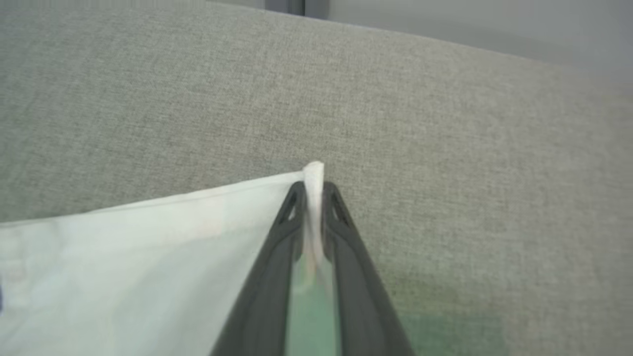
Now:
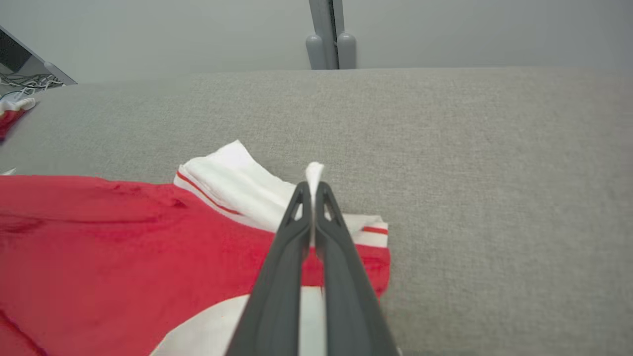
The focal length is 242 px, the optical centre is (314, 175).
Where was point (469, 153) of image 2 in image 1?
[566, 306]
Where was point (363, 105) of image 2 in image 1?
[373, 149]
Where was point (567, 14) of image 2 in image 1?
out of view
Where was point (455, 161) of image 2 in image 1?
[544, 327]
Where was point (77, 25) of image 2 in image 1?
out of view
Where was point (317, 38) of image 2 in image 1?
out of view
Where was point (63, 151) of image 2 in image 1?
out of view
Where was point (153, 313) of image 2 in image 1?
out of view
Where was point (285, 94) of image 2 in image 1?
[189, 84]
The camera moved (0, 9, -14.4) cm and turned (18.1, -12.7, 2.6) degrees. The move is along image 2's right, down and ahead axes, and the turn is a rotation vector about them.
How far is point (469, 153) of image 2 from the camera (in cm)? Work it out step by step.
In image 1: (566, 306)
Lens distortion: too large to triangulate
Depth ≈ 19.2 cm
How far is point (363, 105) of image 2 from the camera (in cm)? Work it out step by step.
In image 1: (373, 149)
Lens distortion: small
Without the rotation = (373, 149) rotated by (-18.1, 12.7, -2.6) degrees = (436, 223)
Disparity in y = 223 - 105 = 118 px
Pixels from centre = 223 - 175 = 48 px
Depth = (focal length * move down - pixels from centre * move ahead) / disparity = (242 * 9 - 48 * (-14.4)) / 118 = (2178 - (-691.2)) / 118 = 2869.2 / 118 = 24.3 cm
